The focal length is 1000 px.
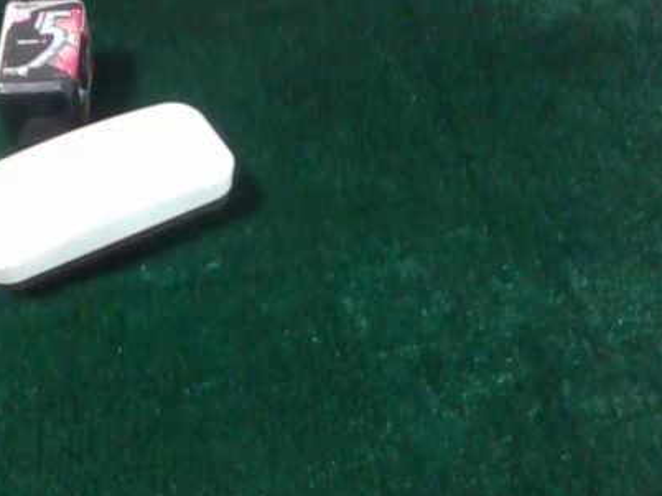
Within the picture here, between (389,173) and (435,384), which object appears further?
(389,173)

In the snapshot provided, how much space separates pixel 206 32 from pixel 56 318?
0.216 m

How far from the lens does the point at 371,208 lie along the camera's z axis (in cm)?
50.5

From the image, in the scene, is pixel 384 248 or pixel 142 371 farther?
pixel 384 248

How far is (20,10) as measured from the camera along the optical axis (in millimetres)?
531

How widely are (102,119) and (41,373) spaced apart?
0.530 feet

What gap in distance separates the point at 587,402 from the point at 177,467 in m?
0.176

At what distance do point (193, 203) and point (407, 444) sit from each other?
15.5cm

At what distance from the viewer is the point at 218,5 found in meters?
0.605

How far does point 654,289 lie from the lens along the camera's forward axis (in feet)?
1.577

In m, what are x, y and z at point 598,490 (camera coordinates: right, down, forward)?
(0.107, 0.097, 0.412)

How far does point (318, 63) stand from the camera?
1.887 ft

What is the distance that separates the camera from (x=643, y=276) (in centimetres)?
48.5

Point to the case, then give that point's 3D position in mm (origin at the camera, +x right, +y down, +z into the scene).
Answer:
(93, 215), at (-110, -15, 458)

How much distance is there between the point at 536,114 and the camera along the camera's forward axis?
555 millimetres

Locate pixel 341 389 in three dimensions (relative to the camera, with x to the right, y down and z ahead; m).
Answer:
(0.005, 0.061, 0.435)

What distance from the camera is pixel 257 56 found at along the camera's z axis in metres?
0.576

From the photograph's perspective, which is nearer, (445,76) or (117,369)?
(117,369)
